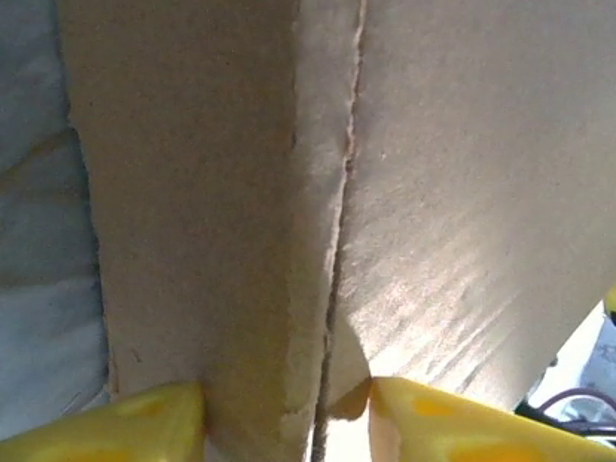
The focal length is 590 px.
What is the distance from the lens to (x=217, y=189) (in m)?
0.07

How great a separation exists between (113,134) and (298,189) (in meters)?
0.03

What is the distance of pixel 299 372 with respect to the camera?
7.8 centimetres

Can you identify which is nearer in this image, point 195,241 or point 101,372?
point 195,241

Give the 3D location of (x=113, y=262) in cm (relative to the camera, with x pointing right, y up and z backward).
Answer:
(-3.3, -0.5, -9.9)

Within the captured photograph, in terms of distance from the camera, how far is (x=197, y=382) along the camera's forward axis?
0.09 meters

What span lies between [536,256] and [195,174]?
0.10m

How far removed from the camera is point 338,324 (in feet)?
0.26

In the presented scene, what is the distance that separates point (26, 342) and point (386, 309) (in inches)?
2.56

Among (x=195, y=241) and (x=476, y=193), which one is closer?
(x=195, y=241)

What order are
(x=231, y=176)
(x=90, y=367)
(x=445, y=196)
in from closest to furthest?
1. (x=231, y=176)
2. (x=445, y=196)
3. (x=90, y=367)

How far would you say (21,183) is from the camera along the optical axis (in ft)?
0.30

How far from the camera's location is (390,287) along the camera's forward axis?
8.9 cm

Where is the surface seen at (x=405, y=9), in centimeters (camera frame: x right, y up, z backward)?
(1.1, 2.6, -6.6)

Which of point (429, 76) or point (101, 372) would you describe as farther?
point (101, 372)

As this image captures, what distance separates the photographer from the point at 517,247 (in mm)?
132

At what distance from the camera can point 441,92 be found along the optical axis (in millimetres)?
80

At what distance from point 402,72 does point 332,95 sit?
0.01 meters

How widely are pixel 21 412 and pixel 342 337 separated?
0.225 feet

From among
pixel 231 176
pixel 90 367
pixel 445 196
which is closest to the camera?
pixel 231 176

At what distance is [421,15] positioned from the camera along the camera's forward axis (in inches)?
2.74

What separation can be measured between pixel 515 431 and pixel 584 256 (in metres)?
0.13

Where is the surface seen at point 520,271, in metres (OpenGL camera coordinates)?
(0.049, -0.009, -0.140)
